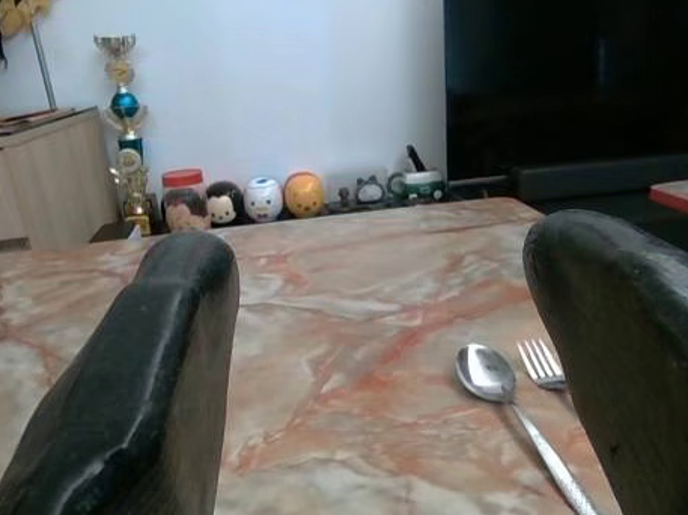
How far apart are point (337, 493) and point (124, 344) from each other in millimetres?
321

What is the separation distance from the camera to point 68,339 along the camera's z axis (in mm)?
596

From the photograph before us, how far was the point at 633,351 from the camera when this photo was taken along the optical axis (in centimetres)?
7.4

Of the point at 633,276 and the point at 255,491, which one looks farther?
the point at 255,491

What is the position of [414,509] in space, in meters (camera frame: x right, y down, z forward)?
(0.039, 0.143, 0.340)

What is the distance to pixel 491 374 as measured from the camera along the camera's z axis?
444 millimetres

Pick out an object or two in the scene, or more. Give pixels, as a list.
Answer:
- large black screen (621, 41)

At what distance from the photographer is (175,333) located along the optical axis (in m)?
0.066

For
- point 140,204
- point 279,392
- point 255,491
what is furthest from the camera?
point 140,204

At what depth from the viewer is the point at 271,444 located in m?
0.406

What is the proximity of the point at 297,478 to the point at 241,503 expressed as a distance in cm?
3.8

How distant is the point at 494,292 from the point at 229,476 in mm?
350

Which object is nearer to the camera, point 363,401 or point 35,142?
point 363,401

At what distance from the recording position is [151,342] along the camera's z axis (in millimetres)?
64

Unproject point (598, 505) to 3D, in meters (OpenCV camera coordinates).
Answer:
(0.139, 0.136, 0.333)

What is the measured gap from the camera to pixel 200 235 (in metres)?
0.095

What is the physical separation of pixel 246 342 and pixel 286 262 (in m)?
0.223

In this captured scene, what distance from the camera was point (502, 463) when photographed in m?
0.372
